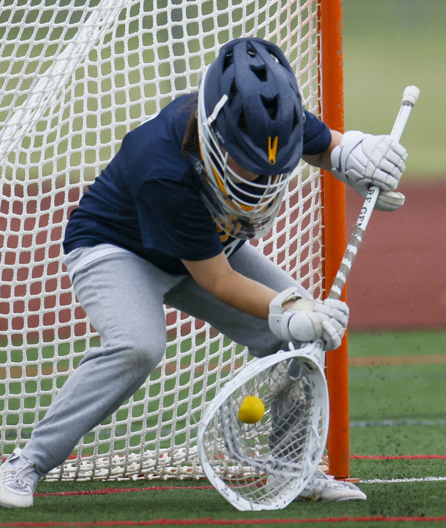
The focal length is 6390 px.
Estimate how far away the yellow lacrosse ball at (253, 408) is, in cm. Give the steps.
Edge pixels: (251, 395), (251, 423)
True size ≈ 7.0 cm
Apparent size = 423 - 395 = 28 px
Distance = focal length × true size / apparent size = 6390 × 7.0 / 28 = 1597.5 cm
